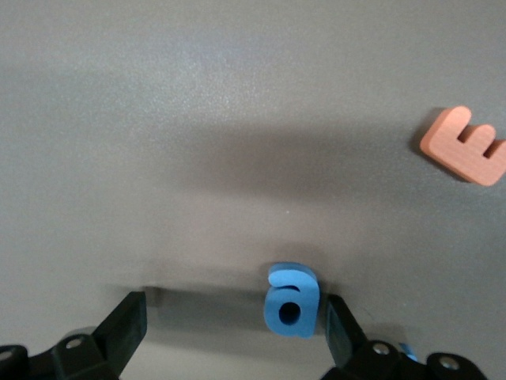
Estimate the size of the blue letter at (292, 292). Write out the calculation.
Physical span ≈ 3.4 cm
Opposite edges: (287, 336), (297, 263)
Apparent span = √((297 − 287)² + (336 − 263)²) = 74 px
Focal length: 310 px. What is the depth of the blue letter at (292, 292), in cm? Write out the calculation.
Distance from the camera = focal length × physical span / apparent span = 310 × 3.4 / 74 = 14.2 cm
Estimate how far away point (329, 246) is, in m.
0.138
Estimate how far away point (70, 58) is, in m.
0.129
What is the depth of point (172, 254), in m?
0.144
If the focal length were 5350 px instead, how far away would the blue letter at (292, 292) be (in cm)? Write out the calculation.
Distance from the camera = focal length × physical span / apparent span = 5350 × 3.4 / 74 = 245.8 cm
